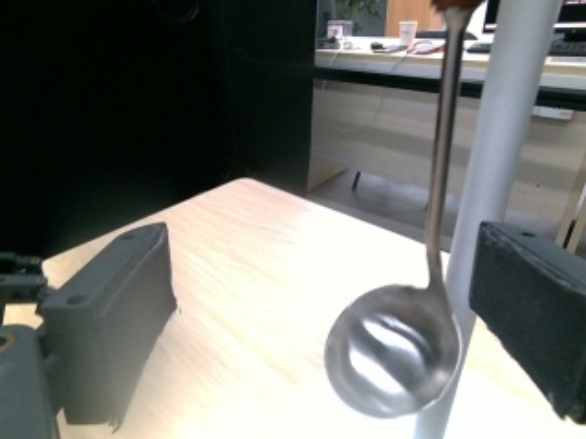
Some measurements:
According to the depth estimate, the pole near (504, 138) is 168 mm from the camera.
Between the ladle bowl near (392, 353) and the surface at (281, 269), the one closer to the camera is the ladle bowl near (392, 353).
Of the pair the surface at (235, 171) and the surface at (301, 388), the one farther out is the surface at (235, 171).
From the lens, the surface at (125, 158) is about 1370 mm away.
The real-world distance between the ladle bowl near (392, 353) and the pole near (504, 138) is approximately 106 mm.
